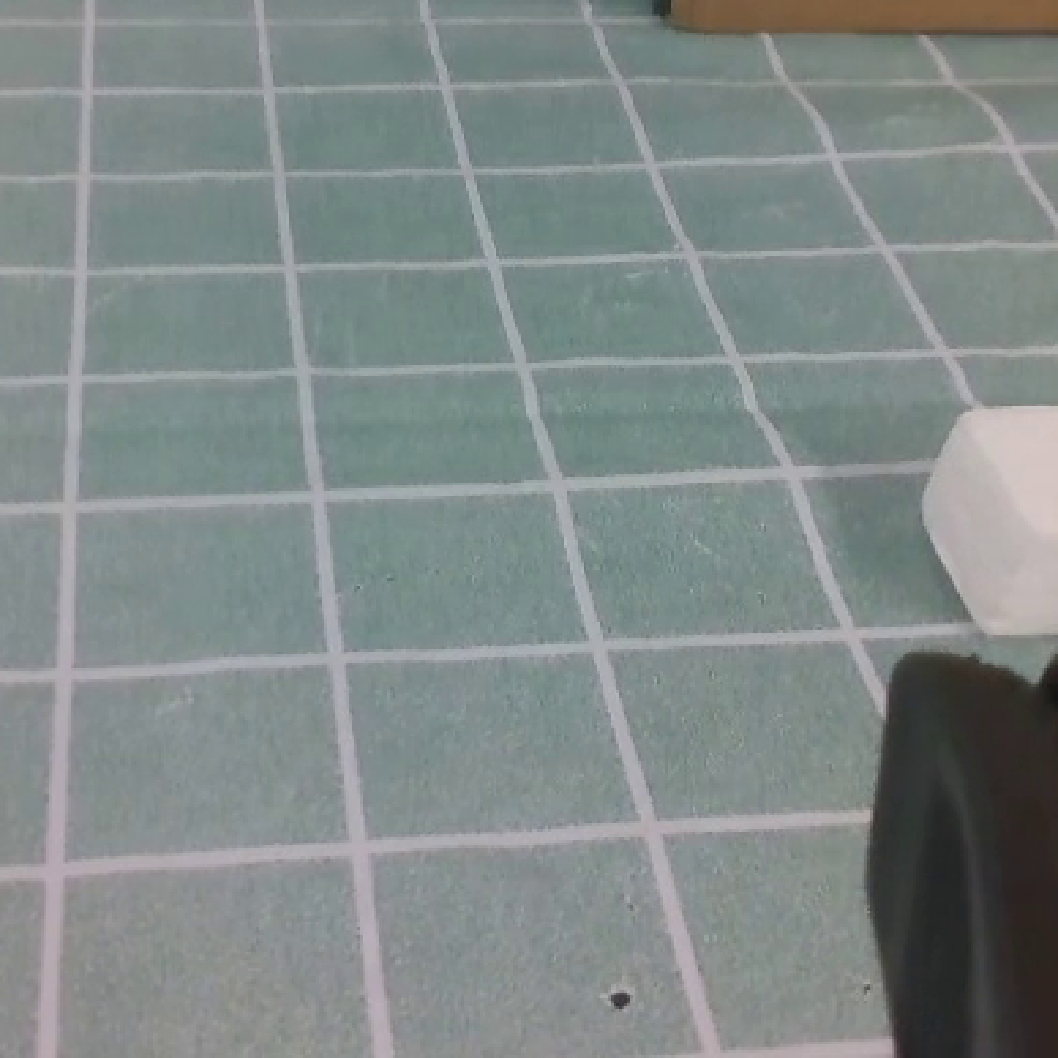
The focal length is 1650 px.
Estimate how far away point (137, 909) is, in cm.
25.7
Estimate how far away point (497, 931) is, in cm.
25.6
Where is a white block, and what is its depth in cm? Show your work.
Position in the image: (1056, 519)
Edge pixels: (1056, 407), (1056, 633)
Span in pixels = 633 - 407 = 226 px
Actual span ~ 4.2 cm
Distance from the camera = focal length * actual span / span in pixels = 1650 * 4.2 / 226 = 30.7 cm
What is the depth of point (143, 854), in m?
0.264
